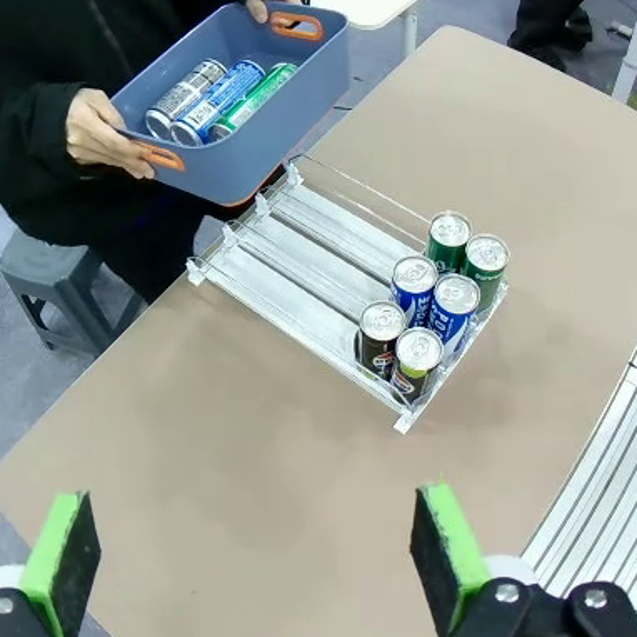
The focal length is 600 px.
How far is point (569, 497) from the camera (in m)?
0.756
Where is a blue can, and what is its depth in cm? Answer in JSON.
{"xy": [414, 279], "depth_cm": 65.7}
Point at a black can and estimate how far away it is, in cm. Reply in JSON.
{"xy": [381, 326], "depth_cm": 65.2}
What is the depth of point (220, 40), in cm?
75.8
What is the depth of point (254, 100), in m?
0.686
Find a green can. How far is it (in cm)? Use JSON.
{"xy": [484, 250], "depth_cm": 66.1}
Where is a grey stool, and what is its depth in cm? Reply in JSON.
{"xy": [44, 274], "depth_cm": 151.6}
